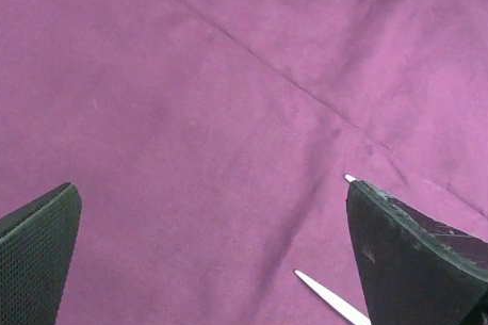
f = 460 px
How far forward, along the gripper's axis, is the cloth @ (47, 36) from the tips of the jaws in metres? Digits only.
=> 0.134
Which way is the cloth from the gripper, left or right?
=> left
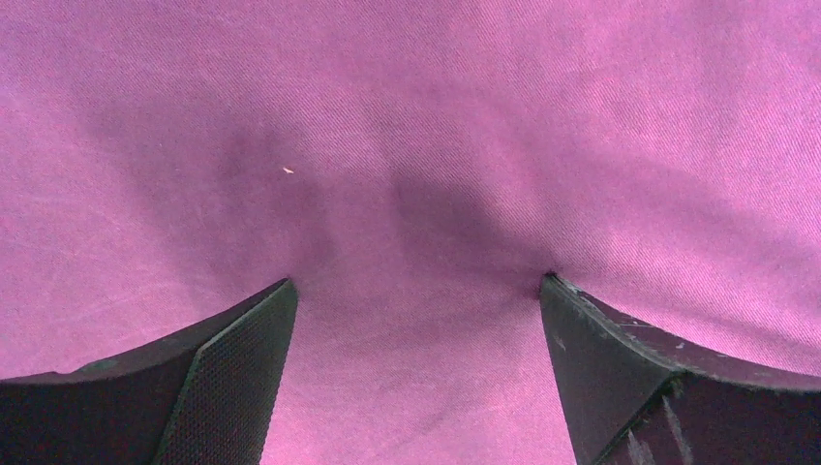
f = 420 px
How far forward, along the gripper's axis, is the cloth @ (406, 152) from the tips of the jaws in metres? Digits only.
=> 0.029
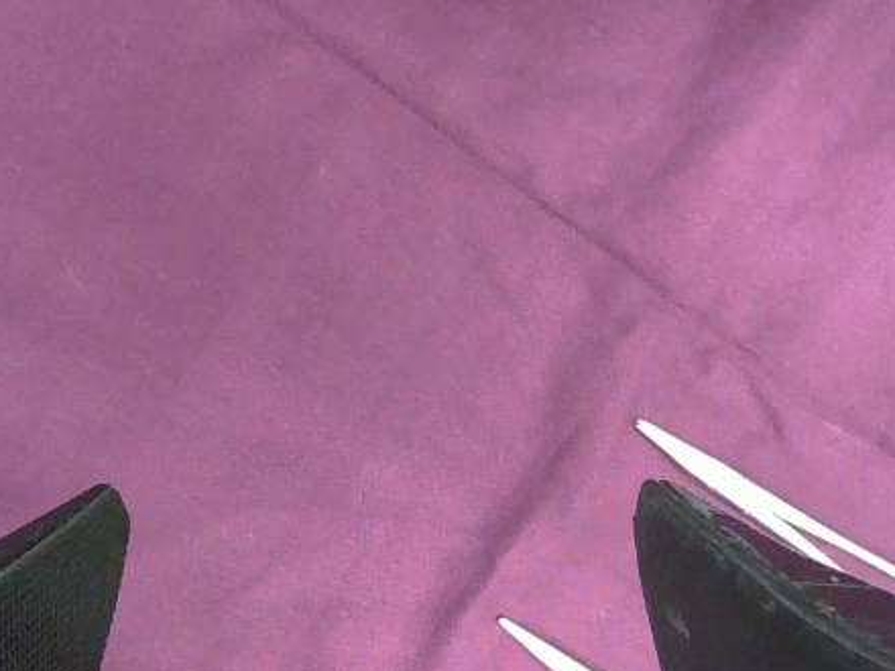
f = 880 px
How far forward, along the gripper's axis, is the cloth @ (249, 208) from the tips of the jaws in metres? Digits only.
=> 0.105
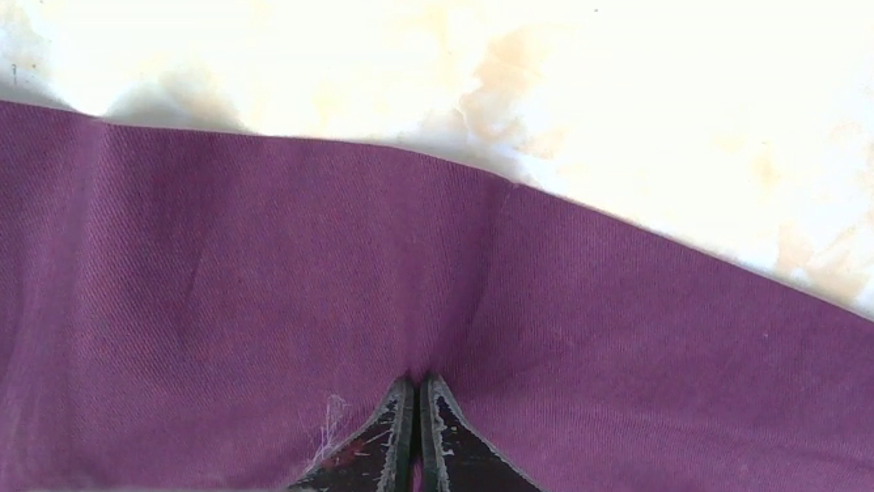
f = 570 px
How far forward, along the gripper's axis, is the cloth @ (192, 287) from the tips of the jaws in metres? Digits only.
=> 0.013
